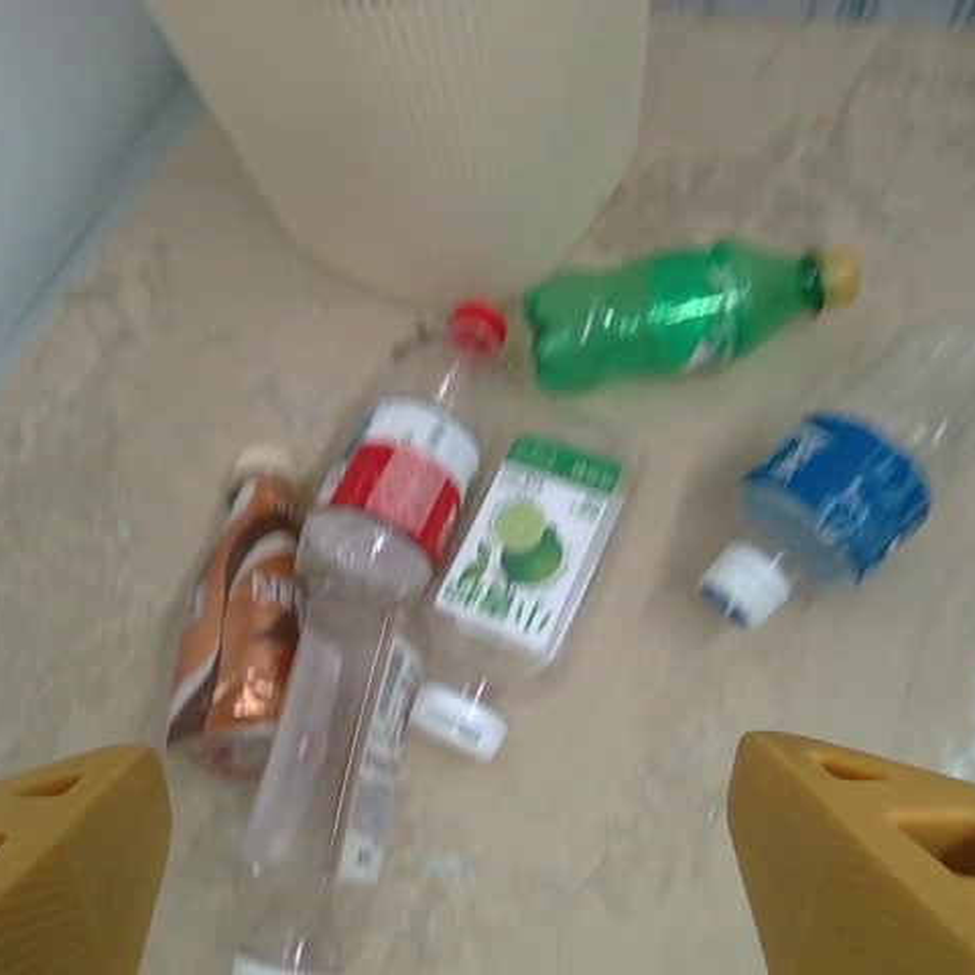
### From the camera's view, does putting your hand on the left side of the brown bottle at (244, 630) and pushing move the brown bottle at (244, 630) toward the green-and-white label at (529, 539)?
yes

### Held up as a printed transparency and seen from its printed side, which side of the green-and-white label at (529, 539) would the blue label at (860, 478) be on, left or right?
right

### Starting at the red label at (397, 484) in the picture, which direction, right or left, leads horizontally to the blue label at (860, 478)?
right

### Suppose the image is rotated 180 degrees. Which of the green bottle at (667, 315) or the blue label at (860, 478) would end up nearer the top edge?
the blue label

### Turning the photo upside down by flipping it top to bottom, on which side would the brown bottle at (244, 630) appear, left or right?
left

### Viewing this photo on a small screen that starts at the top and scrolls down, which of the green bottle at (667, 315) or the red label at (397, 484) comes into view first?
the green bottle

